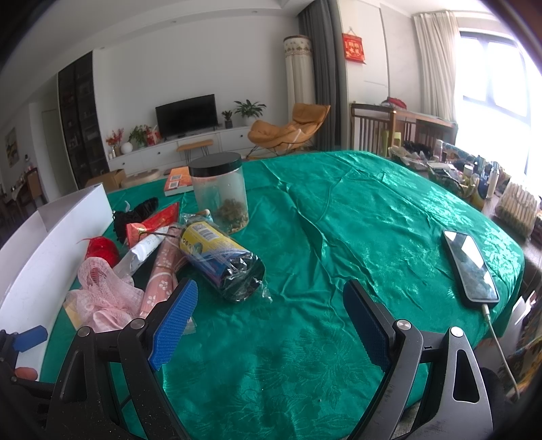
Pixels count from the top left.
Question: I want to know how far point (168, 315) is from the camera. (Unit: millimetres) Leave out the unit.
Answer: 75

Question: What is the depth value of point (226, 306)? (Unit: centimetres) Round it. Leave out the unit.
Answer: 19

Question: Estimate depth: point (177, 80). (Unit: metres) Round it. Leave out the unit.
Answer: 2.14

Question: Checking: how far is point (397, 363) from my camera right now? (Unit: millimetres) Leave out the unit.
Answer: 46

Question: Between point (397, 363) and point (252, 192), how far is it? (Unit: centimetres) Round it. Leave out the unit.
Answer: 39

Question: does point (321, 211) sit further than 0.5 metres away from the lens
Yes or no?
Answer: no

